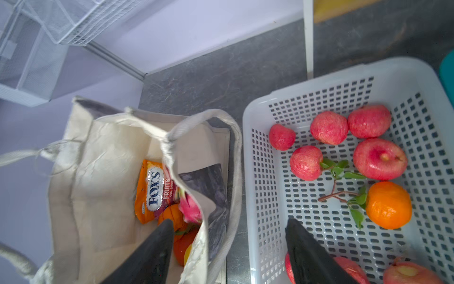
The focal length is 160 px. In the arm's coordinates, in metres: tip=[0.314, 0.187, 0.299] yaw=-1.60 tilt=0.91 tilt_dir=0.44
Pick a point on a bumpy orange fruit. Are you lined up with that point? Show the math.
Bumpy orange fruit: at (388, 202)
Going straight down, the gripper lands at: (295, 202)
Offset right in the picture ≈ 0.128 m
Offset up in the picture ≈ 0.005 m
Picture right, in the arm's axes = (cos(yaw), sin(yaw)) = (cos(-1.60), sin(-1.60)) = (-0.029, -1.000)
Picture up, in the arm's axes = (-sin(yaw), cos(yaw)) = (1.000, -0.029)
Move = offset right * picture right + offset up * picture up = 0.128 * (-0.029, -1.000) + 0.005 * (1.000, -0.029) = (0.001, -0.128) m
Target = tip + move = (0.314, 0.187) + (0.001, -0.128) = (0.315, 0.059) m
Distance to move = sqrt(0.001^2 + (-0.128)^2) = 0.128 m
Lined up (within 0.02 m)? 0.128 >= 0.02, so no
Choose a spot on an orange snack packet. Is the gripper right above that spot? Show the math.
Orange snack packet: at (156, 195)
Going straight down, the gripper lands at: (295, 202)
Offset right in the picture ≈ -0.287 m
Offset up in the picture ≈ 0.013 m
Picture right, in the arm's axes = (cos(yaw), sin(yaw)) = (cos(-1.60), sin(-1.60)) = (-0.029, -1.000)
Picture up, in the arm's axes = (-sin(yaw), cos(yaw)) = (1.000, -0.029)
Move = offset right * picture right + offset up * picture up = -0.287 * (-0.029, -1.000) + 0.013 * (1.000, -0.029) = (0.021, 0.287) m
Target = tip + move = (0.314, 0.187) + (0.021, 0.287) = (0.335, 0.474) m
Distance to move = sqrt(0.021^2 + 0.287^2) = 0.288 m
Lined up (within 0.02 m)? 0.288 >= 0.02, so no
